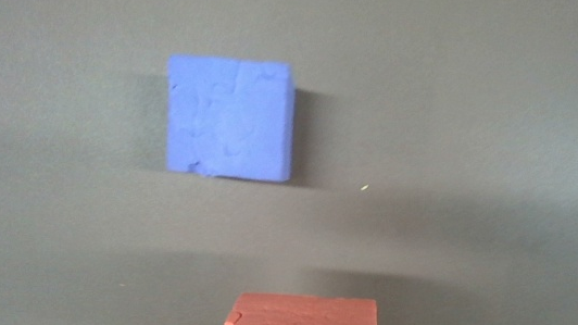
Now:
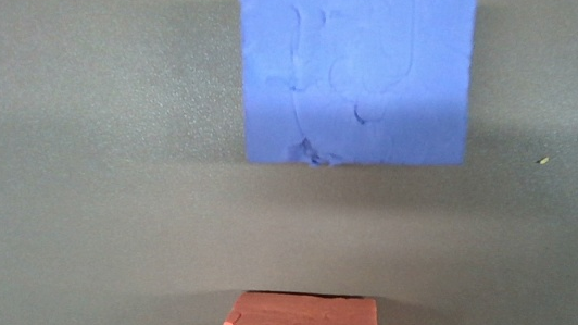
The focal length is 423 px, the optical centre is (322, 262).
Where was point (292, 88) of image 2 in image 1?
[192, 135]
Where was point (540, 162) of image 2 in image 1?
[362, 188]
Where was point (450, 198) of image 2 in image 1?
[307, 206]
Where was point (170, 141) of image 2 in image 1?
[134, 156]
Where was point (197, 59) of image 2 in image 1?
[155, 108]
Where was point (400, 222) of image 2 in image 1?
[276, 219]
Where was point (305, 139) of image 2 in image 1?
[198, 161]
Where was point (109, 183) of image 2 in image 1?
[92, 178]
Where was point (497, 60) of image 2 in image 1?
[335, 126]
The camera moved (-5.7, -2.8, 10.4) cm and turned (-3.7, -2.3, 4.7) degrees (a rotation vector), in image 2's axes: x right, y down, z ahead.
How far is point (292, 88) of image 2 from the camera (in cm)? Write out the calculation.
Same point in image 1: (192, 135)
Lens distortion: small
Corrected for the turn = (192, 135) rotated by (3.7, 2.3, -4.7) degrees = (197, 117)
Disparity in x = 197 − 292 = -95 px
Pixels from centre = 197 − 322 = -125 px
Depth = (focal length × move right − pixels from centre × move ahead) ÷ disparity = (423 × (-5.7) − (-125) × 10.4) ÷ (-95) = (-2411.1 − (-1300)) ÷ (-95) = -1111.1 ÷ (-95) = 11.7 cm
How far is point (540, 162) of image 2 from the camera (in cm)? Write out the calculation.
Same point in image 1: (362, 188)
Lens distortion: small
Corrected for the turn = (362, 188) rotated by (3.7, 2.3, -4.7) degrees = (372, 155)
Disparity in x = 372 − 540 = -168 px
Pixels from centre = 372 − 322 = 50 px
Depth = (focal length × move right − pixels from centre × move ahead) ÷ disparity = (423 × (-5.7) − 50 × 10.4) ÷ (-168) = (-2411.1 − 520) ÷ (-168) = -2931.1 ÷ (-168) = 17.4 cm
